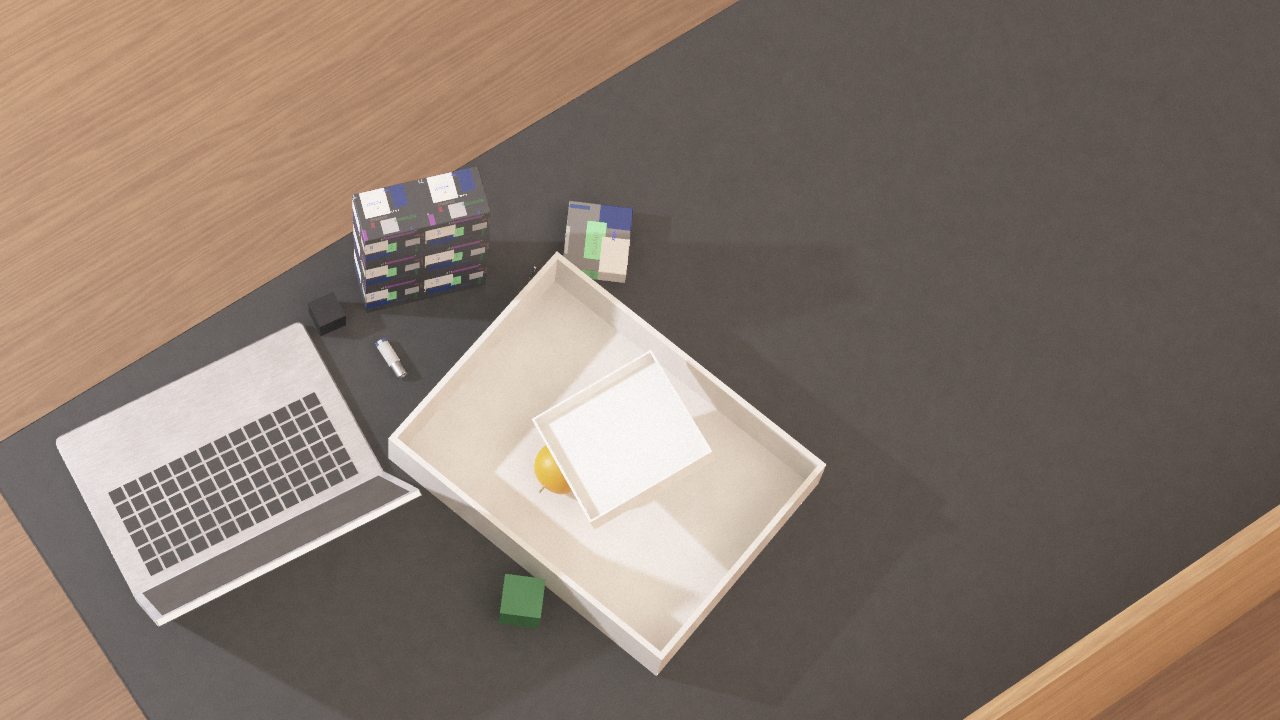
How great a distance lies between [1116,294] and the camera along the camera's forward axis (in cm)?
379.5

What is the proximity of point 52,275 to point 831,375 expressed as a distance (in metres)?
1.259

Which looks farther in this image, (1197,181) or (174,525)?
(1197,181)

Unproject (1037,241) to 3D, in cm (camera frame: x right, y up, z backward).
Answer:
(47.8, 14.3, -381.0)

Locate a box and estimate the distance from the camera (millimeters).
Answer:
[598, 240], 3739 millimeters

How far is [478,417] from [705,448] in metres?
0.291

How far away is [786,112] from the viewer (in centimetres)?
384.2

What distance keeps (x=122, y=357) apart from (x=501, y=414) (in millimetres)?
899

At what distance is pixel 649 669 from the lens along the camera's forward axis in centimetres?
359.7

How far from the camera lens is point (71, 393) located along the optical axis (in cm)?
436.6

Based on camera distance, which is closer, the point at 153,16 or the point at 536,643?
the point at 536,643

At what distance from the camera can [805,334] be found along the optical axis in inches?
147.59

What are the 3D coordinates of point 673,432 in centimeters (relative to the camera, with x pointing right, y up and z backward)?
(3.8, -8.2, -358.0)

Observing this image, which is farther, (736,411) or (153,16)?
(153,16)

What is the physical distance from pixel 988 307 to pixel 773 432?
1.092ft

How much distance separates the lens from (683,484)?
367.3 cm

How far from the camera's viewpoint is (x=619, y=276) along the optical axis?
3735mm

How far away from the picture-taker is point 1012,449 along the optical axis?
3.720m
